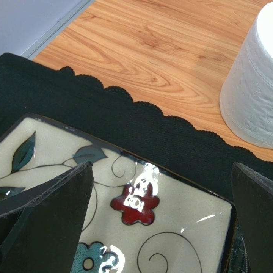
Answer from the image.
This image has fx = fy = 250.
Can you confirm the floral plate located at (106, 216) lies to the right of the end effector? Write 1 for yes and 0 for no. 0
